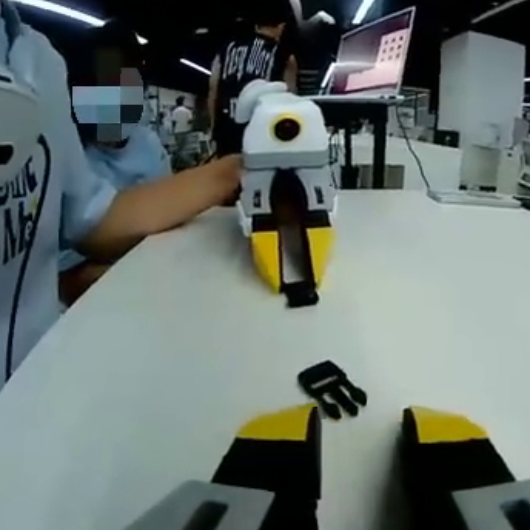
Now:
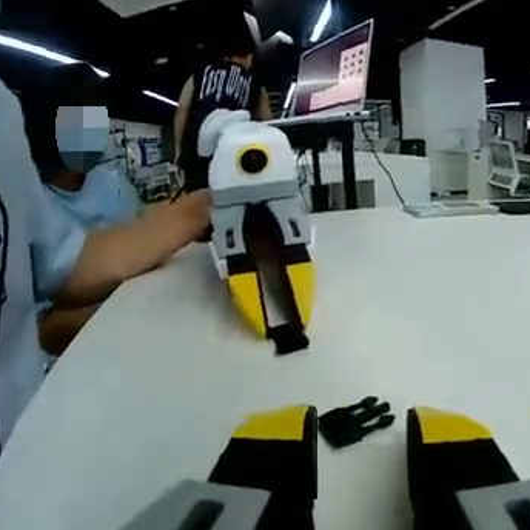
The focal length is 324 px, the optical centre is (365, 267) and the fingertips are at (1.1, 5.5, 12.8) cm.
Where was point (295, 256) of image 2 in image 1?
[316, 221]
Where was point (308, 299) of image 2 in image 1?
[324, 261]
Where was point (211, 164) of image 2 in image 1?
[246, 129]
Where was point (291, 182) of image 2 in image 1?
[321, 153]
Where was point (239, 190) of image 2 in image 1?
[270, 155]
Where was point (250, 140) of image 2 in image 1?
[285, 110]
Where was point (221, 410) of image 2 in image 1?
[229, 369]
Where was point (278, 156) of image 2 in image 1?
[310, 127]
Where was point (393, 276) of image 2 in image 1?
[411, 251]
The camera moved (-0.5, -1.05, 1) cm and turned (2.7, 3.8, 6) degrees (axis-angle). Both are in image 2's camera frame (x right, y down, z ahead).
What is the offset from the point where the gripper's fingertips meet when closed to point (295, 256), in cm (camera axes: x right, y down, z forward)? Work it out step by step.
Same point in image 1: (316, 221)
Lens distortion: too large to triangulate
Estimated depth ≈ 23.7 cm
Right of the camera = (x − centre x) × depth ÷ focal length = (295 − 365) × 23.7 ÷ 324 = -5.1 cm
Down from the camera = (y − centre y) × depth ÷ focal length = (256 − 267) × 23.7 ÷ 324 = -0.8 cm
Offset = (right, down, depth) − fingertips = (-5.1, -0.8, 23.7) − (1.1, 5.5, 12.8) = (-6.2, -6.3, 10.9) cm
Is that point where the fingertips would close? no
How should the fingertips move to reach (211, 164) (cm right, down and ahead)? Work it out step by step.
Same point in image 1: (246, 129)
Lens distortion: too large to triangulate
Estimated depth ≈ 22.5 cm
Right of the camera ≈ -12.1 cm
Down from the camera ≈ -8.2 cm
Offset = (right, down, depth) − fingertips = (-12.1, -8.2, 22.5) − (1.1, 5.5, 12.8) = (-13.2, -13.7, 9.7) cm
Is that point where the fingertips would close? no
